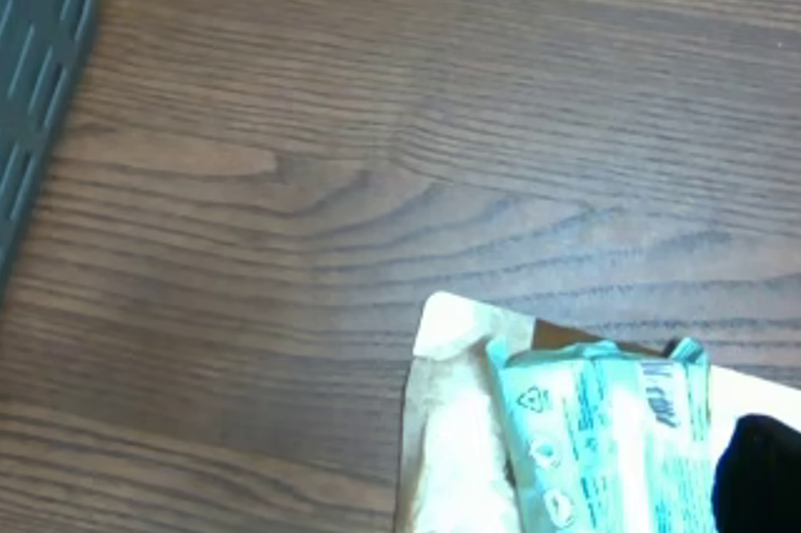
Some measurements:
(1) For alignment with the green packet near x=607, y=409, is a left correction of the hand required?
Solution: no
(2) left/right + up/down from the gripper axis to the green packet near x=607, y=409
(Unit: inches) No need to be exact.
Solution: 4 in right and 5 in down
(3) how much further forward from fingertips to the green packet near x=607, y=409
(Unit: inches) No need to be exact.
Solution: about 6 in
